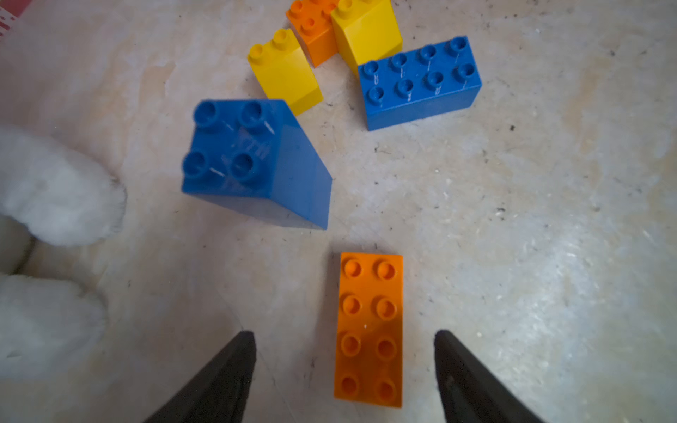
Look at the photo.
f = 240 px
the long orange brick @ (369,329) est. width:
31 mm
